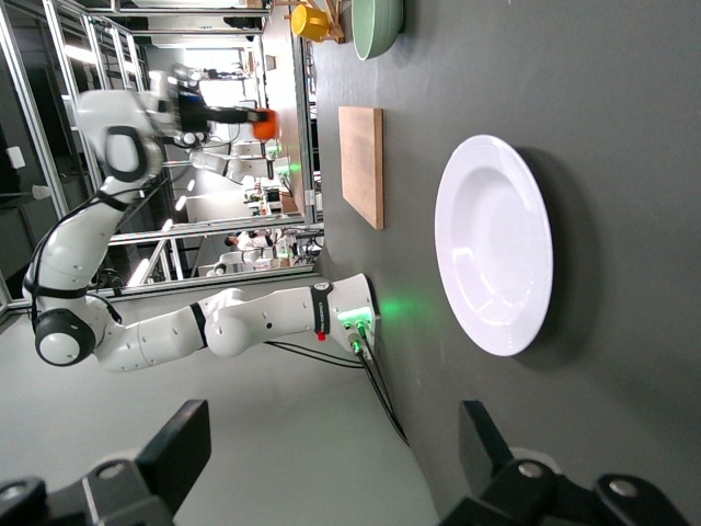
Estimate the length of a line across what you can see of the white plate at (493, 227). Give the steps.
Physical size ≈ 20.9 cm
Edges: (480, 136), (507, 355)
Size in pixels = sqrt((507 - 480)^2 + (355 - 136)^2) = 221 px
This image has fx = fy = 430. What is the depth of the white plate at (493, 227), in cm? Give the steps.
Depth = focal length * physical size / size in pixels = 430 * 20.9 / 221 = 40.7 cm
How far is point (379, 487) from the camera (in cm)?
79.8
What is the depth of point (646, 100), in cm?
26.8
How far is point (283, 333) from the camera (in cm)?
99.0
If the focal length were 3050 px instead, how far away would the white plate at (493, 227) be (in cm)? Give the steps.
Depth = focal length * physical size / size in pixels = 3050 * 20.9 / 221 = 288.4 cm
